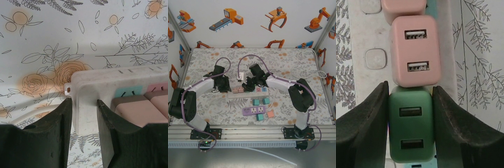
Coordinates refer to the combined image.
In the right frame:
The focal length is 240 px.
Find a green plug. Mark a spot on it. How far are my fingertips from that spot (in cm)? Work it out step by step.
Where the fingertips would meet: pixel (411, 90), depth ≈ 14.9 cm
Green plug: pixel (411, 124), depth ≈ 13.2 cm
Forward = object depth − fingertip depth = 13.2 − 14.9 = -1.7 cm
Right of the fingertips ≈ 0.0 cm
Down from the fingertips ≈ 1.7 cm
Distance = √(forward² + right² + down²) = √((-1.7)² + 0.0² + 1.7²) = 2.4 cm
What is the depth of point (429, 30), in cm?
13.5
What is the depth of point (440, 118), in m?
0.09
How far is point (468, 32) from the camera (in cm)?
21.2
